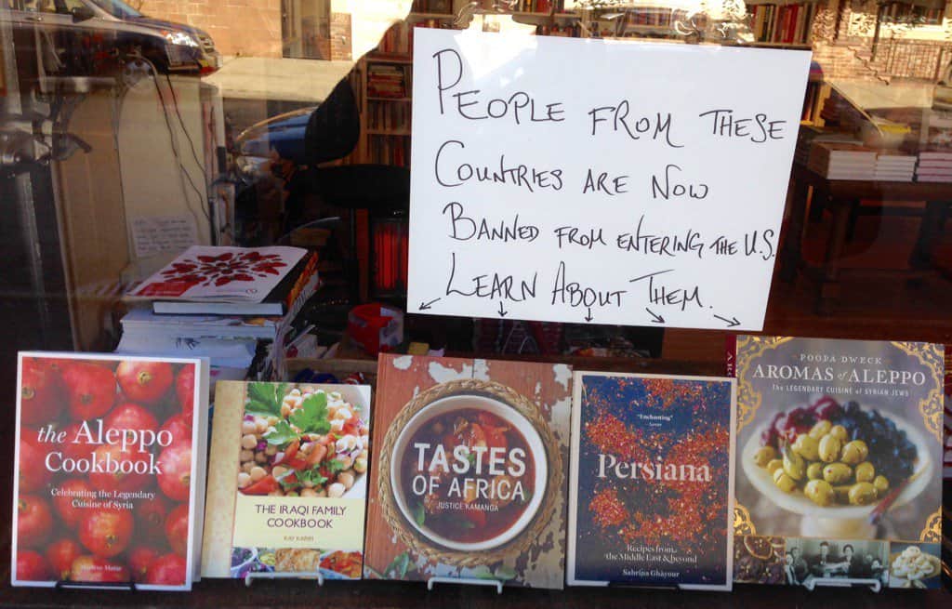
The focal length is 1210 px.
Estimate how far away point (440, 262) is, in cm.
139.4
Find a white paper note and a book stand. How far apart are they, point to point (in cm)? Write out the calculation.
White paper note: pixel (599, 177), depth ~ 137.2 cm
Book stand: pixel (284, 576), depth ~ 135.6 cm
Offset in the image plane ~ 57.2 cm
Depth offset = 137.2 - 135.6 = 1.6 cm
Distance = sqrt(offset in the image plane**2 + depth offset**2) = sqrt(57.2**2 + 1.6**2) = 57.2 cm
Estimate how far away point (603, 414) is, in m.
1.374
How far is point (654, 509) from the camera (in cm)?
136.9
